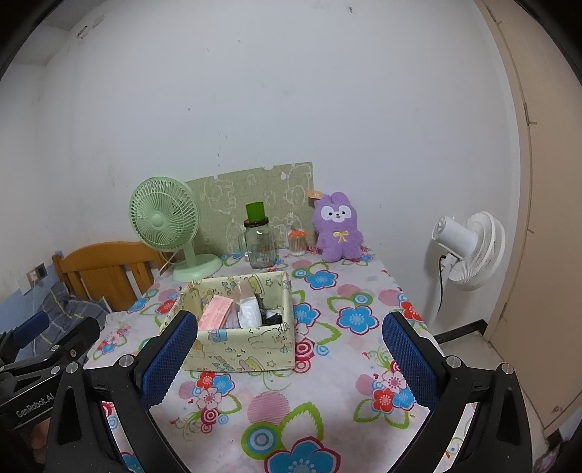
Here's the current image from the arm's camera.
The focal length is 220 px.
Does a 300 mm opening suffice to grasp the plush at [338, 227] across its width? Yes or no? Yes.
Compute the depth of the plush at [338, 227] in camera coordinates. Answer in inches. Looks like 24.5 in.
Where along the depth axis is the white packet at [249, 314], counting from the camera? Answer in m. It's roughly 0.346 m from the lens.
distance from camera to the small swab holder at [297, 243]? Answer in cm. Around 68.7 cm.
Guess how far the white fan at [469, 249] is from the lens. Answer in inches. The white fan at [469, 249] sits about 22.1 in away.
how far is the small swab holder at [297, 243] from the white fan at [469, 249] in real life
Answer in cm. Roughly 58.2 cm in a straight line.
